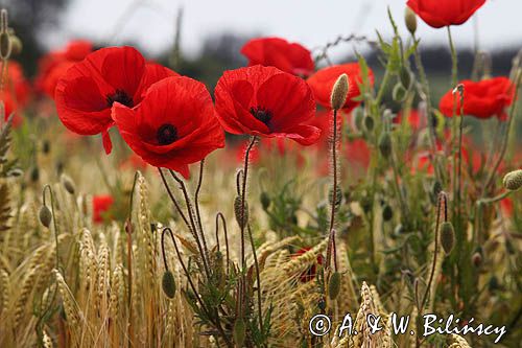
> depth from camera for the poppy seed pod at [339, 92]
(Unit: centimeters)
68 centimeters
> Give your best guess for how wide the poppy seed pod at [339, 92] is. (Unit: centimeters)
1 centimeter
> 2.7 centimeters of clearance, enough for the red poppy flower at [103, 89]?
no
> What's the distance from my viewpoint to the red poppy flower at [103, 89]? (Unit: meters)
0.70 meters
